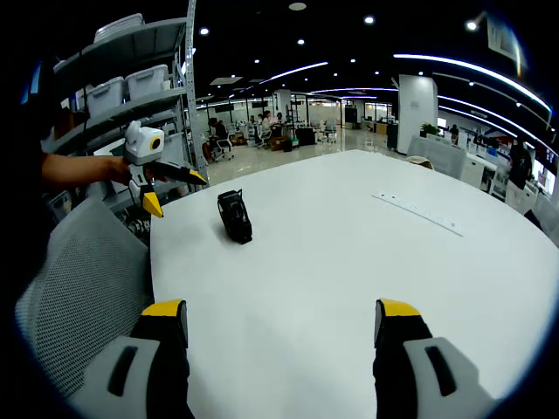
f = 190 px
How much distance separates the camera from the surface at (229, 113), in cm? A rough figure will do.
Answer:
557 cm.
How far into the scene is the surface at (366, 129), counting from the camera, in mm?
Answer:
5502 mm.
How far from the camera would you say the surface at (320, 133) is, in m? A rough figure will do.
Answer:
5.43 m.
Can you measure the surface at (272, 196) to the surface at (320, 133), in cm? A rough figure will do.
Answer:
569 cm.
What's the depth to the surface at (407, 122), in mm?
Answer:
3766 mm.
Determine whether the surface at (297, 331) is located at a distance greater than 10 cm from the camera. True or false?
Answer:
True.
